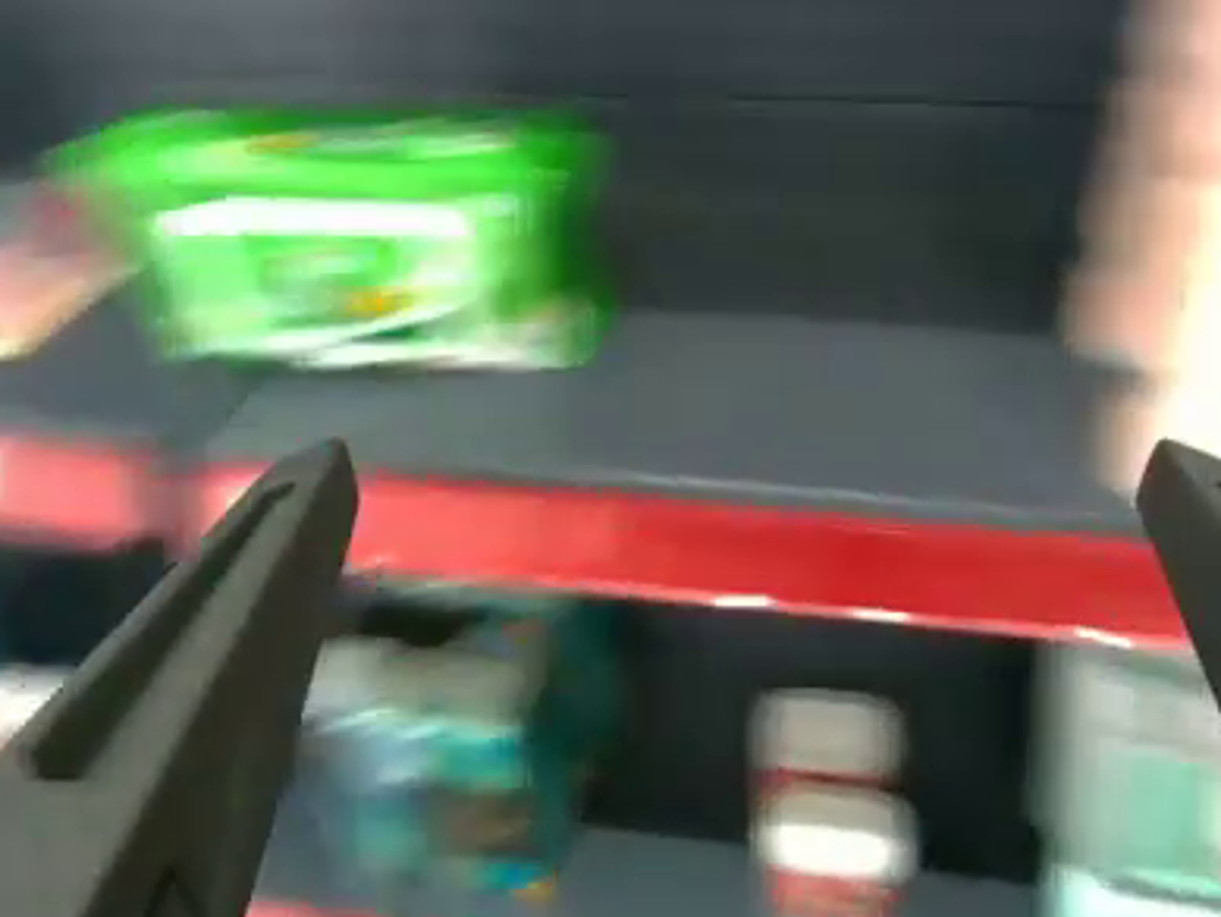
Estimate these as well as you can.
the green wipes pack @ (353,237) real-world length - 7.9in.
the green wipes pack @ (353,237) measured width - 4.2in.
